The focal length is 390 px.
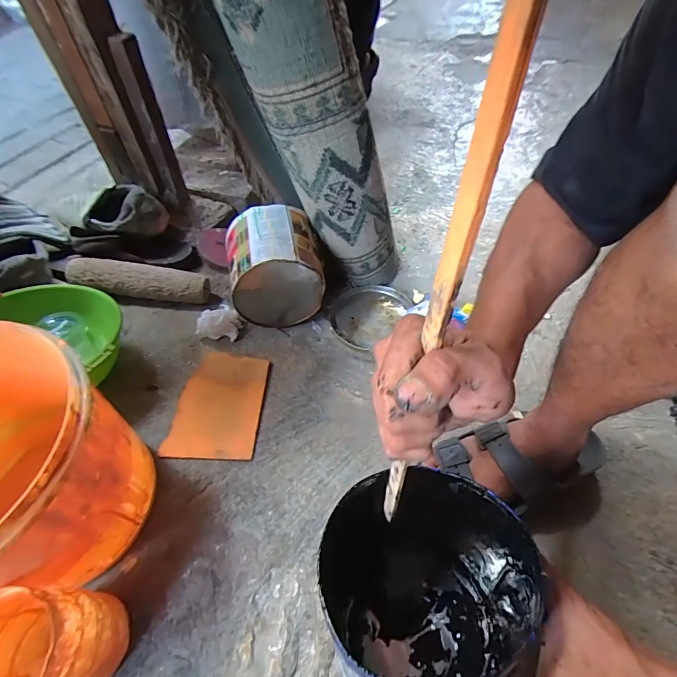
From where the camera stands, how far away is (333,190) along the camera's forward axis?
591 mm

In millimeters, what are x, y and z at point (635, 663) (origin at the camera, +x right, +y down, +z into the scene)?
(186, 203, 247)

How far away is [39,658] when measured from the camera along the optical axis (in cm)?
35.6

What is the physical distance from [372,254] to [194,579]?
534 millimetres

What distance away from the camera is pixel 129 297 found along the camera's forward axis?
69.6 centimetres

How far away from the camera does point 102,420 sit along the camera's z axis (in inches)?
13.97

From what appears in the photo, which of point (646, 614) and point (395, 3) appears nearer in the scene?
point (646, 614)

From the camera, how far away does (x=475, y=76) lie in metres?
1.276

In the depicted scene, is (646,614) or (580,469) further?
(580,469)

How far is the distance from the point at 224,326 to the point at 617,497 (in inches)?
23.06

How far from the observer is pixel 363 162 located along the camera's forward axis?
580mm

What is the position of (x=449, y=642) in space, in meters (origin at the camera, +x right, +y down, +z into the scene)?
(0.101, 0.276, 0.358)

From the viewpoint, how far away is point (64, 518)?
0.309 meters

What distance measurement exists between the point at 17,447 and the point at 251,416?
0.883 ft

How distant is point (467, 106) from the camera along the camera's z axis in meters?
1.167

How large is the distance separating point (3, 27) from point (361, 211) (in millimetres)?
2263

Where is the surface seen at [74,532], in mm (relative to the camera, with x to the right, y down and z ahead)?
(-218, 160, 326)

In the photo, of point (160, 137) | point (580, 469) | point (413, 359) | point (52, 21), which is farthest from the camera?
point (160, 137)

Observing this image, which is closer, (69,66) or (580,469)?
(580,469)

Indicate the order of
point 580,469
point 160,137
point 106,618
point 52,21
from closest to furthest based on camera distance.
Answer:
point 106,618 → point 580,469 → point 52,21 → point 160,137

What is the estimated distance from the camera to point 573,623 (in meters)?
0.269

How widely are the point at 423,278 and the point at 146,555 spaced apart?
2.003 feet

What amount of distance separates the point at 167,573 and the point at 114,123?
0.692 meters
